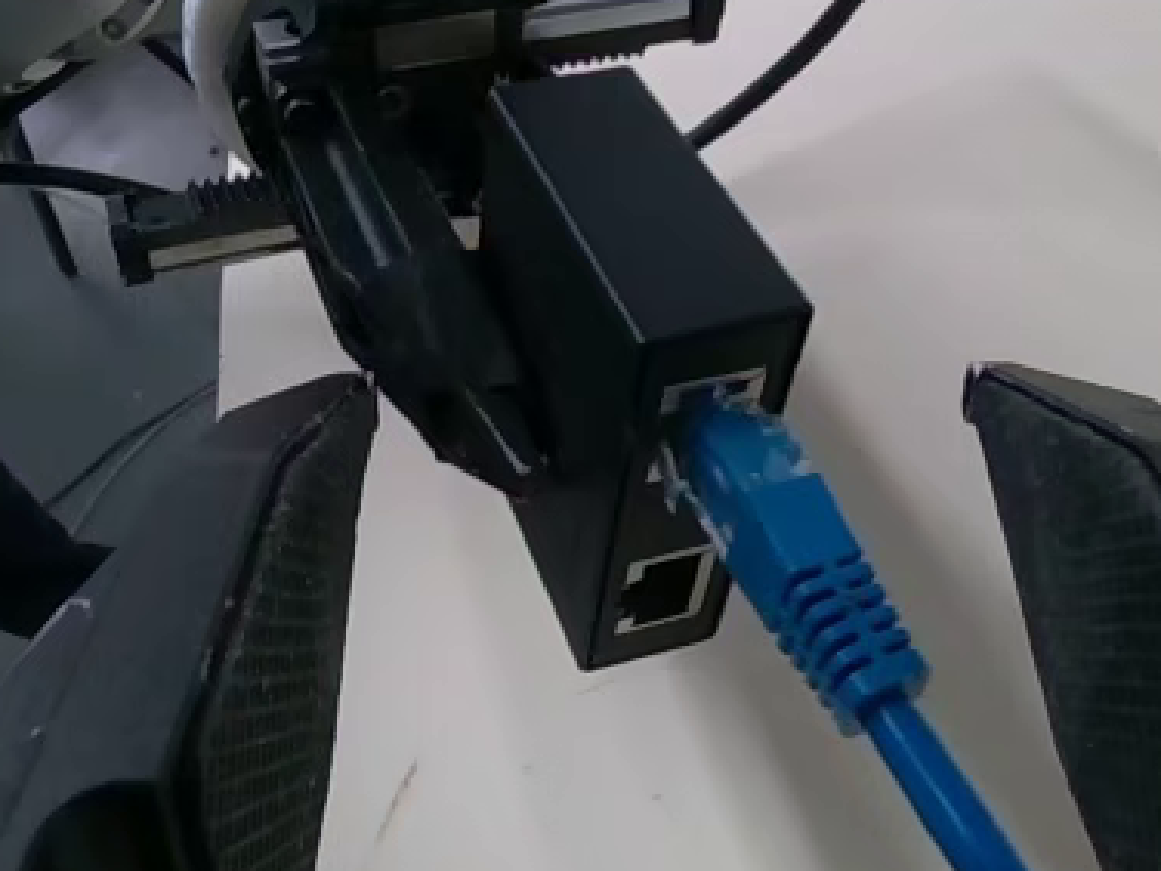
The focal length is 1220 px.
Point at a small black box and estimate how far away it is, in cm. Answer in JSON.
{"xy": [643, 291], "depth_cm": 12.2}
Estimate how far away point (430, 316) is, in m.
0.139
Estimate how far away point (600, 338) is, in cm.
12.4
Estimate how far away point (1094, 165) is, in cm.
29.6
